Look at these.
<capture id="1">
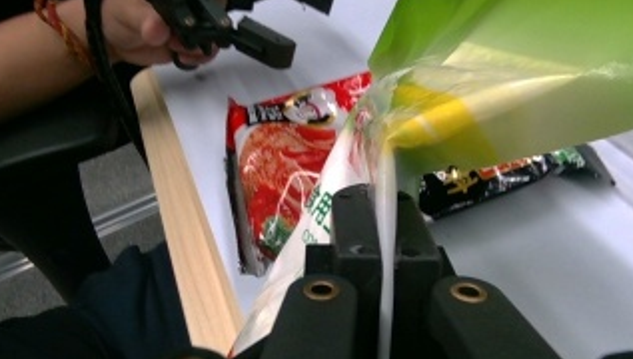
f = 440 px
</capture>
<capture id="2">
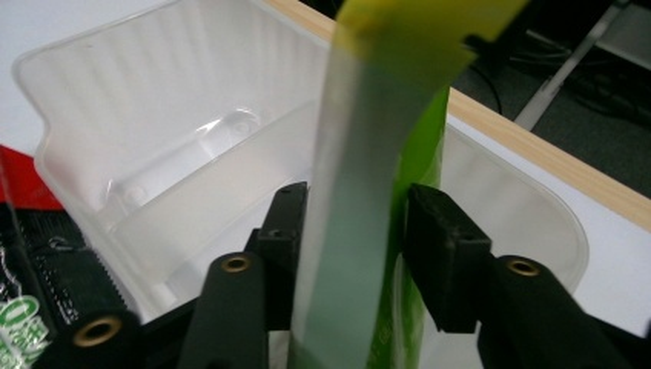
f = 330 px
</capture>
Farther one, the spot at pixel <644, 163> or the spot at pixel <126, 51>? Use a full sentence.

Of the spot at pixel <644, 163> and the spot at pixel <126, 51>, the one sitting further away is the spot at pixel <644, 163>.

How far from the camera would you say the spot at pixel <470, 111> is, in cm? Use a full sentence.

The spot at pixel <470, 111> has a depth from the camera of 31.9 cm.

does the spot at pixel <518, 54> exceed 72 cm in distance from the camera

Yes

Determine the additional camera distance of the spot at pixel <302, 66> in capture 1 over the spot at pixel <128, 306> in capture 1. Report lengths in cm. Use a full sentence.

The offset in depth of the spot at pixel <302, 66> in capture 1 relative to the spot at pixel <128, 306> in capture 1 is 6.7 cm.

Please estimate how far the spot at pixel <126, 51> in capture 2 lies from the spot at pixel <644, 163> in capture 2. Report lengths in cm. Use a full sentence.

The 3D distance between the spot at pixel <126, 51> in capture 2 and the spot at pixel <644, 163> in capture 2 comes to 166.5 cm.

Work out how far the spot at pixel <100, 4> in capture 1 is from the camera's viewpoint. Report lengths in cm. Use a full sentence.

The camera depth at the spot at pixel <100, 4> in capture 1 is 34.3 cm.

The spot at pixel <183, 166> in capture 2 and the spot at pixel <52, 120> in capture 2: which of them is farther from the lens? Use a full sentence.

As for the spot at pixel <183, 166> in capture 2 and the spot at pixel <52, 120> in capture 2, the farther away is the spot at pixel <183, 166> in capture 2.

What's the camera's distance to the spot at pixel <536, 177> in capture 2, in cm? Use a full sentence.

The spot at pixel <536, 177> in capture 2 sits 26.1 cm from the camera.

